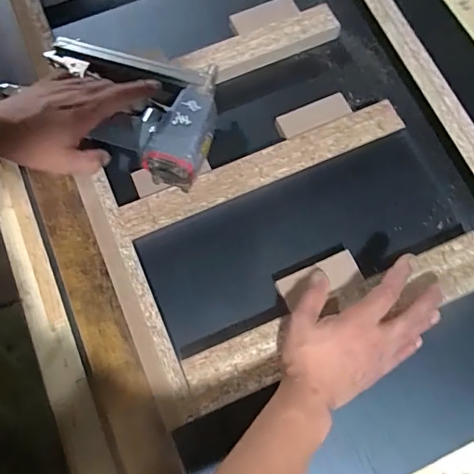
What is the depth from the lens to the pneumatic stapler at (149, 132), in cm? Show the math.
Edges: (44, 54), (215, 88)
Actual span parallel to the image plane ≈ 18.0 cm
Span in pixels = √((215 - 44)² + (88 - 54)²) = 174 px
Focal length ≈ 430 px
Depth = focal length · actual span / span in pixels = 430 · 18.0 / 174 = 44.5 cm
